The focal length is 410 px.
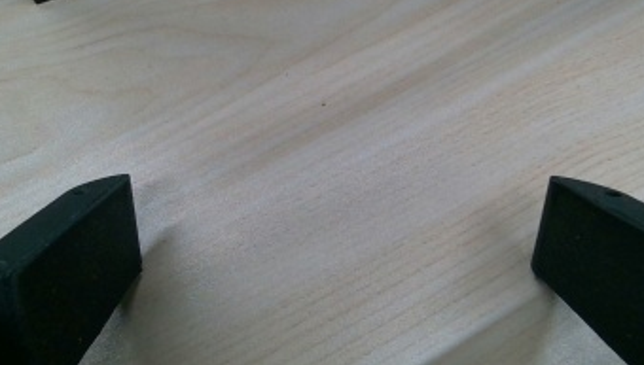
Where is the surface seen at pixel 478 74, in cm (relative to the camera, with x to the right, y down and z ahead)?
(6.7, -4.7, 17.9)

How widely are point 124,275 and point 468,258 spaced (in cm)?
10.8

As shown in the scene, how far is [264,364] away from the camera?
0.123 meters

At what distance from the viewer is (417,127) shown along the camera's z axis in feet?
0.542

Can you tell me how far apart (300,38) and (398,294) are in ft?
0.383

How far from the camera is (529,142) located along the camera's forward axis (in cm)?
16.4

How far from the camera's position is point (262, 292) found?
5.21 inches

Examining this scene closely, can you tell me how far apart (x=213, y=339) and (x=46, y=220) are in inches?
2.73

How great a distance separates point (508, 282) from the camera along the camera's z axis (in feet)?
0.459

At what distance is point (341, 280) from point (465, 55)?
0.116 meters

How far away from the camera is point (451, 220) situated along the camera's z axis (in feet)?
0.486

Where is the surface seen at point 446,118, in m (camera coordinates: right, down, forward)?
(0.050, -0.026, 0.168)

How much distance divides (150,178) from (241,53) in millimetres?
69

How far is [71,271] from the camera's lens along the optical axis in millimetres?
71

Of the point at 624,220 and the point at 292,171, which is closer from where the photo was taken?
the point at 624,220

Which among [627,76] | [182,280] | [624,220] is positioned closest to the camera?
[624,220]

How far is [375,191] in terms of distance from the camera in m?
0.151

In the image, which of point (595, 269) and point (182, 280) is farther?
point (182, 280)

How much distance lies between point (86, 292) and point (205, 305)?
57mm

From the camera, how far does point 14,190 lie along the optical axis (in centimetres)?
14.3

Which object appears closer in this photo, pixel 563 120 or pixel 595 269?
pixel 595 269

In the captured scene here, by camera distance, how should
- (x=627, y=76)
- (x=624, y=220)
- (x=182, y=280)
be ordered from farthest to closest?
1. (x=627, y=76)
2. (x=182, y=280)
3. (x=624, y=220)

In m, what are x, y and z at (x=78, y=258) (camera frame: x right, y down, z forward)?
(-0.045, 0.014, 0.073)
